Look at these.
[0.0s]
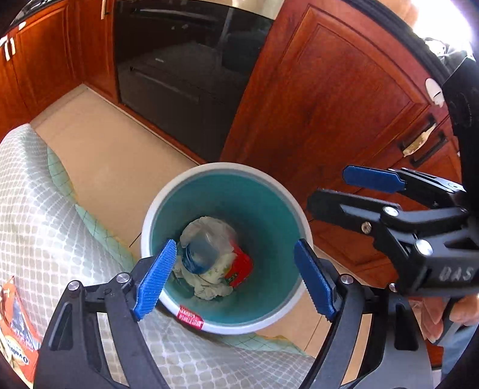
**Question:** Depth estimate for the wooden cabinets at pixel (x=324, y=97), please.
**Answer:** 30.7 cm

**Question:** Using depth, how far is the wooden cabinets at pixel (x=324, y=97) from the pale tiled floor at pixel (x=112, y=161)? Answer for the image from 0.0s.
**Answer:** 79.6 cm

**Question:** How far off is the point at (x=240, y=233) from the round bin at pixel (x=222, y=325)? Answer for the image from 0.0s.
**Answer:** 26.6 cm

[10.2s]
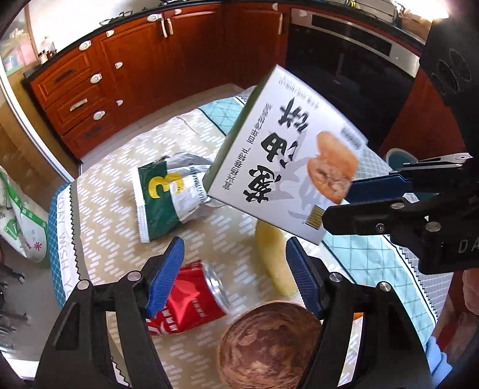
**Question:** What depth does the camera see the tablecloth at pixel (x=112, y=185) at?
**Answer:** 24.4 cm

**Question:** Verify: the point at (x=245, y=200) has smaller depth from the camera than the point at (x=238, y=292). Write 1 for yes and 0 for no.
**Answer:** 1

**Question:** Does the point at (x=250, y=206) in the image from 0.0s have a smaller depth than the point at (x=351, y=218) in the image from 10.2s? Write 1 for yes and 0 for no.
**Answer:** 0

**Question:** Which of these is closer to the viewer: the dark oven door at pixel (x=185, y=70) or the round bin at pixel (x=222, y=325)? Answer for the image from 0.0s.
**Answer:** the round bin

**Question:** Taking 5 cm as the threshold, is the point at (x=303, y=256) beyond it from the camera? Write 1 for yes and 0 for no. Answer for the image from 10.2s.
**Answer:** 1

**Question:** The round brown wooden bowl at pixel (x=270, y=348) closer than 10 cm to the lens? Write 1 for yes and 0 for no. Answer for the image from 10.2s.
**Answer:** 0

